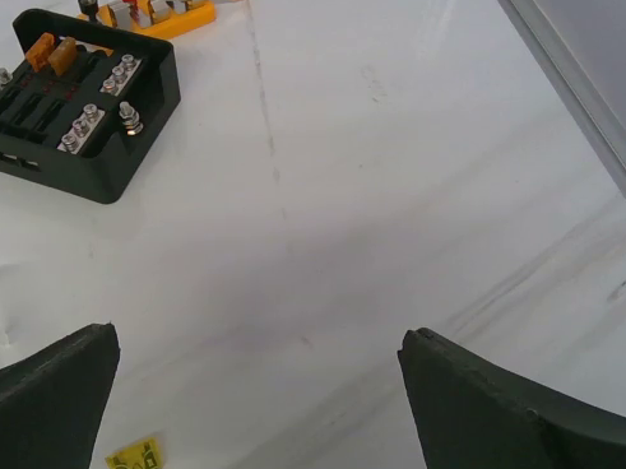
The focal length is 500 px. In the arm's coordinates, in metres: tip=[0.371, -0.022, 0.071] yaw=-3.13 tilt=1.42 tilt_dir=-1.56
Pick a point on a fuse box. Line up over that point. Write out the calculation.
Fuse box: at (61, 102)
Spot straight below the gripper: (251, 397)
Error right in the picture ~ -0.095 m
Error up in the picture ~ 0.137 m
Picture right, in the arm's axes = (cos(yaw), sin(yaw)) = (cos(-3.13), sin(-3.13)) = (-1.000, -0.012)
Picture up, in the arm's axes = (-sin(yaw), cos(yaw)) = (0.012, -1.000)
Move = error right * picture right + error up * picture up = -0.095 * (-1.000, -0.012) + 0.137 * (0.012, -1.000) = (0.097, -0.136) m
Target = tip + move = (0.371, -0.022) + (0.097, -0.136) = (0.468, -0.158) m
Distance to move = sqrt(0.097**2 + (-0.136)**2) = 0.167 m
Lined up to begin with (within 0.02 m)? 0.167 >= 0.02, so no
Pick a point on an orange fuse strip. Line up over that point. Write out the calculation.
Orange fuse strip: at (158, 7)
Spot straight below the gripper: (251, 397)
Error right in the picture ~ -0.058 m
Error up in the picture ~ 0.224 m
Picture right, in the arm's axes = (cos(yaw), sin(yaw)) = (cos(-3.13), sin(-3.13)) = (-1.000, -0.012)
Picture up, in the arm's axes = (-sin(yaw), cos(yaw)) = (0.012, -1.000)
Move = error right * picture right + error up * picture up = -0.058 * (-1.000, -0.012) + 0.224 * (0.012, -1.000) = (0.061, -0.223) m
Target = tip + move = (0.371, -0.022) + (0.061, -0.223) = (0.432, -0.245) m
Distance to move = sqrt(0.061**2 + (-0.223)**2) = 0.231 m
Lined up to begin with (within 0.02 m)? 0.231 >= 0.02, so no
